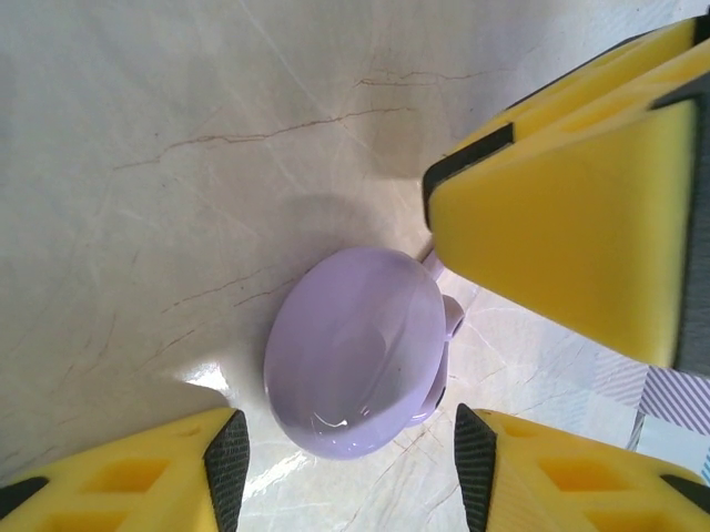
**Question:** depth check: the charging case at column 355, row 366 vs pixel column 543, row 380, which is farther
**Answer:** Pixel column 543, row 380

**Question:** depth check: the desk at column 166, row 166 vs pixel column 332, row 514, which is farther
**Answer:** Pixel column 332, row 514

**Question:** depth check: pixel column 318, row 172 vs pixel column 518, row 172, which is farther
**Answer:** Pixel column 318, row 172

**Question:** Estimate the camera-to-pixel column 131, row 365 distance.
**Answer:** 7.5 cm

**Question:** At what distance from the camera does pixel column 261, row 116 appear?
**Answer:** 8.2 cm

